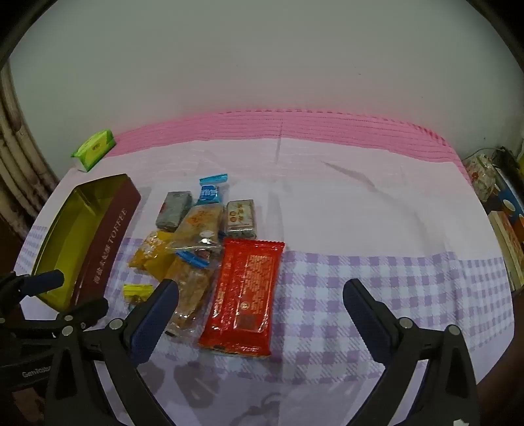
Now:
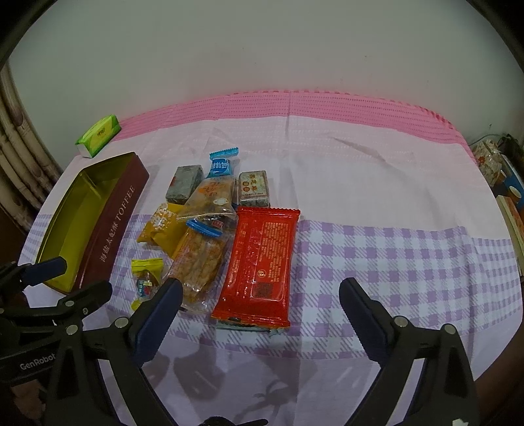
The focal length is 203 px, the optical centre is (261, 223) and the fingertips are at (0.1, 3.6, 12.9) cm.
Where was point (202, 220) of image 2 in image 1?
[190, 250]
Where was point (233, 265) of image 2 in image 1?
[218, 297]
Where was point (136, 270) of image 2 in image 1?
[127, 294]
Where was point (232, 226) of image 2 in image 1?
[219, 256]
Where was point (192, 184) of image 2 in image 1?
[181, 211]
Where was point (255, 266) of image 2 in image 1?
[239, 298]
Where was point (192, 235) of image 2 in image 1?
[180, 264]
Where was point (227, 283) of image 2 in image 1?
[212, 314]
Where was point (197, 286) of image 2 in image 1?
[185, 313]
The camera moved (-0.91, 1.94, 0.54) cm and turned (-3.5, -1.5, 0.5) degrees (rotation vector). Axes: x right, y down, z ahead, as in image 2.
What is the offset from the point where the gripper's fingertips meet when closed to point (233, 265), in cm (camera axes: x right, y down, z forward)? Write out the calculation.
Same point in image 1: (218, 297)
Lens distortion: too large to triangulate
Depth by eye ≈ 16.7 cm
Right of the camera = (x - centre x) * depth / focal length = (233 - 261) * 16.7 / 203 = -2.3 cm
Down from the camera = (y - centre y) * depth / focal length = (265 - 223) * 16.7 / 203 = 3.5 cm
Offset = (right, down, depth) - fingertips = (-2.3, 3.5, 16.7) - (0.1, 3.6, 12.9) = (-2.4, -0.1, 3.8) cm
Is that point where the fingertips would close? no
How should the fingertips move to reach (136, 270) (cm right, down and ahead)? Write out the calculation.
Same point in image 1: (127, 294)
Lens distortion: too large to triangulate
Depth by eye ≈ 18.0 cm
Right of the camera ≈ -13.2 cm
Down from the camera ≈ 5.0 cm
Offset = (right, down, depth) - fingertips = (-13.2, 5.0, 18.0) - (0.1, 3.6, 12.9) = (-13.3, 1.4, 5.1) cm
Is that point where the fingertips would close? no
